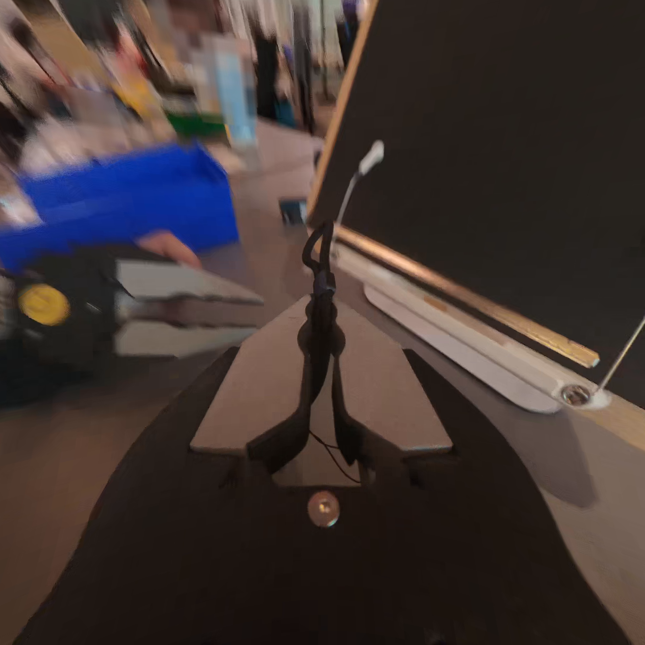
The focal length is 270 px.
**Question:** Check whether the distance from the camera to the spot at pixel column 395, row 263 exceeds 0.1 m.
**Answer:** Yep

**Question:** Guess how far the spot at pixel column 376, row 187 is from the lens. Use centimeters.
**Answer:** 23.0 cm

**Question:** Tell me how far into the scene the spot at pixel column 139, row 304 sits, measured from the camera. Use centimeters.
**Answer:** 20.6 cm

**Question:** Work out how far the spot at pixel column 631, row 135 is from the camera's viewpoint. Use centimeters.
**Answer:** 13.5 cm

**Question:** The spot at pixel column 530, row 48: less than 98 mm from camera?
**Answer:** Nope

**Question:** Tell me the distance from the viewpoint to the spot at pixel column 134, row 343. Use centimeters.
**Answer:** 19.4 cm

